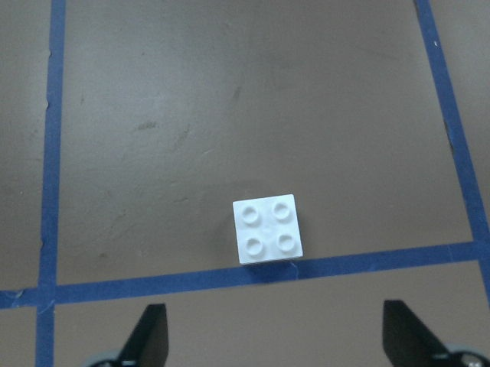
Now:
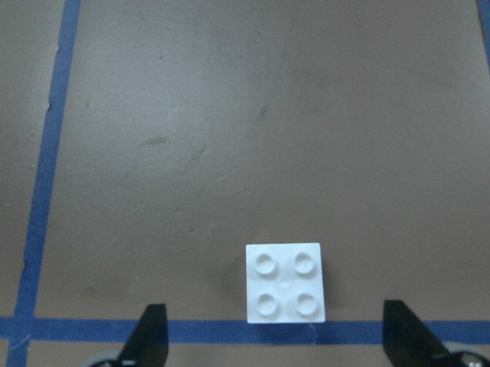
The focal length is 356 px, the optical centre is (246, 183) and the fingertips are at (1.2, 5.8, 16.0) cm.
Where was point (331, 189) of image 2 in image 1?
[300, 152]
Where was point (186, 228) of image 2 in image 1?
[181, 196]
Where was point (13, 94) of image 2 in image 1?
[13, 96]
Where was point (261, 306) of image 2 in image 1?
[250, 248]
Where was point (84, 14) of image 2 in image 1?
[70, 21]
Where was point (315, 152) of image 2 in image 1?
[284, 123]
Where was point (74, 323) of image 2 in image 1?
[92, 285]
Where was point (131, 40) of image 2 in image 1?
[115, 41]
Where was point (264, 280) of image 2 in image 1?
[250, 228]
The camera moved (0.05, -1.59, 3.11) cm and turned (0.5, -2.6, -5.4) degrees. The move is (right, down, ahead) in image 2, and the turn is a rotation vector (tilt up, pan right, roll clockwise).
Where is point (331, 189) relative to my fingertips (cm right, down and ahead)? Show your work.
In image 1: (300, 152)
Lens distortion: small
With the camera's turn undone = (300, 152) rotated by (-0.5, 2.6, 5.4) degrees = (319, 161)
Parallax in y = 161 - 189 = -28 px
Pixels from centre = 161 - 183 = -22 px
Depth = (focal length × move down - pixels from centre × move ahead) / parallax = (356 × (-1.59) - (-22) × 3.11) / (-28) = (-566.04 - (-68.42)) / (-28) = -497.62 / (-28) = 17.8 cm
Right of the camera = (x - centre x) × depth / focal length = (331 - 246) × 17.8 / 356 = 4.2 cm
Down from the camera = (y - centre y) × depth / focal length = (189 - 183) × 17.8 / 356 = 0.3 cm
From the fingertips = (right, down, depth) - fingertips = (4.2, 0.3, 17.8) - (1.2, 5.8, 16.0) = (3.0, -5.5, 1.8) cm
Between the fingers? no
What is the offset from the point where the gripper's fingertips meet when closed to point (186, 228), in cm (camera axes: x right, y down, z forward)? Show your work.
In image 1: (181, 196)
Lens distortion: small
With the camera's turn undone = (181, 196) rotated by (-0.5, 2.6, 5.4) degrees = (196, 194)
Parallax in y = 194 - 228 = -34 px
Pixels from centre = 194 - 183 = 11 px
Depth = (focal length × move down - pixels from centre × move ahead) / parallax = (356 × (-1.59) - 11 × 3.11) / (-34) = (-566.04 - 34.21) / (-34) = -600.25 / (-34) = 17.7 cm
Right of the camera = (x - centre x) × depth / focal length = (186 - 246) × 17.7 / 356 = -3.0 cm
Down from the camera = (y - centre y) × depth / focal length = (228 - 183) × 17.7 / 356 = 2.2 cm
From the fingertips = (right, down, depth) - fingertips = (-3.0, 2.2, 17.7) - (1.2, 5.8, 16.0) = (-4.2, -3.6, 1.7) cm
Between the fingers? no
